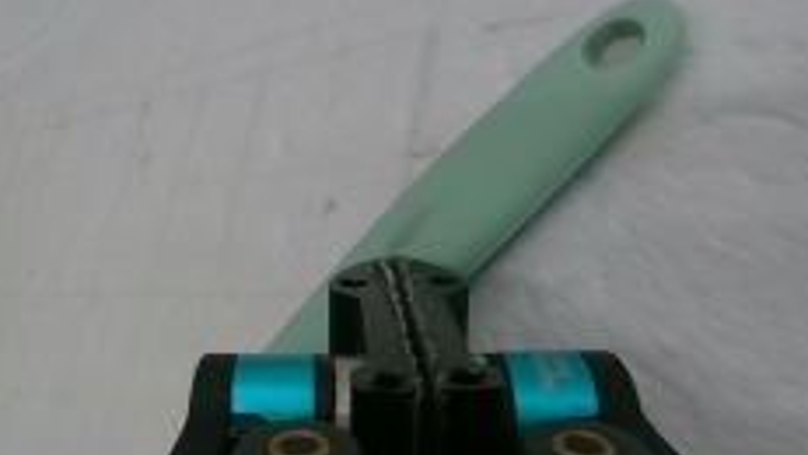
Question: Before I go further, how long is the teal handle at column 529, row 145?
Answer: 2 inches

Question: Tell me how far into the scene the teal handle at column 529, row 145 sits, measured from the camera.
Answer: 4 inches

